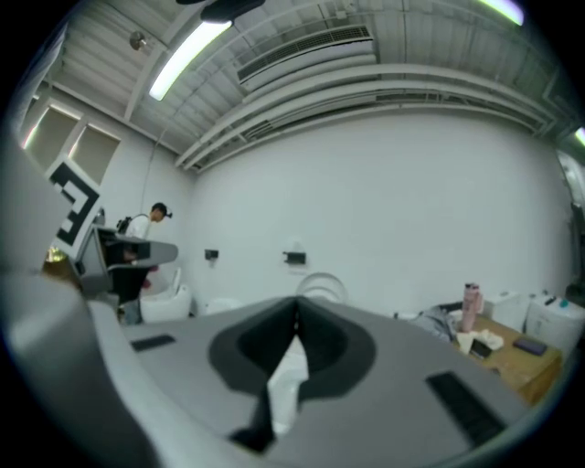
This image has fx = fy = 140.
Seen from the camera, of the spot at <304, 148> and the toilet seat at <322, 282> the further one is the spot at <304, 148>.
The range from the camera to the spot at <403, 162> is 907 millimetres.
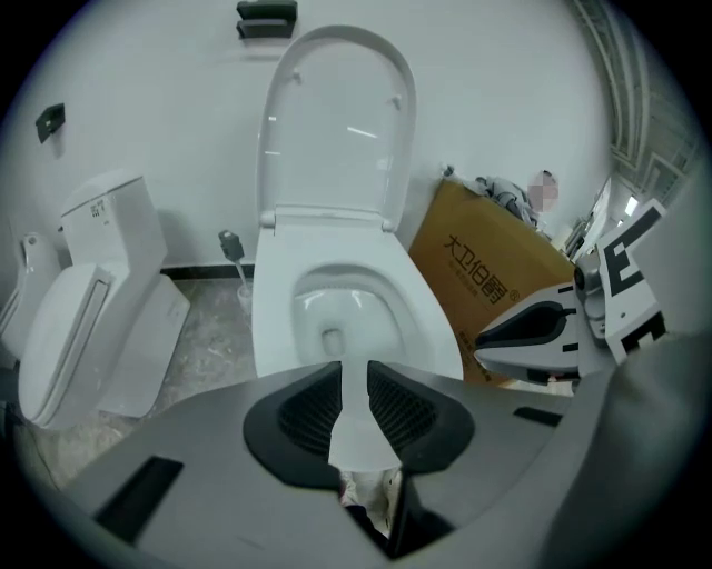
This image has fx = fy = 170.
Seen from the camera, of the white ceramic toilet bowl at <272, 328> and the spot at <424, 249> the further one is the spot at <424, 249>.
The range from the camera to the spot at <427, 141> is 540 millimetres.
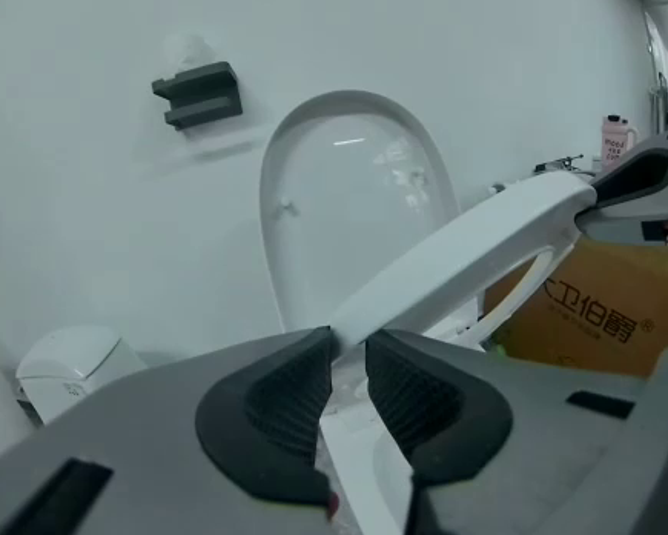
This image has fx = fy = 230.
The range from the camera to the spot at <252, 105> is 439 millimetres.
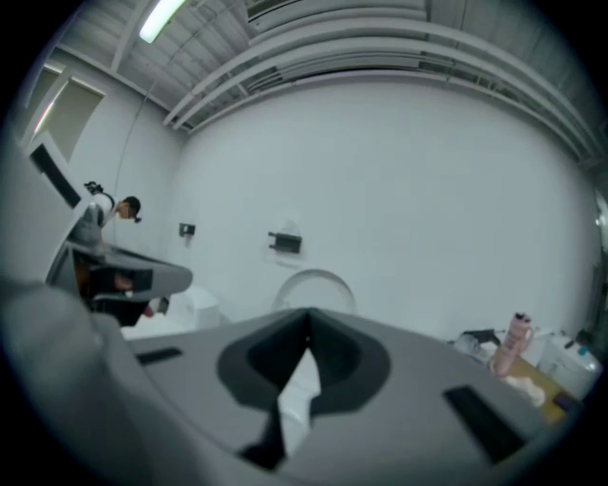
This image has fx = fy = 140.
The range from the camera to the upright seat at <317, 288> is 569 millimetres.
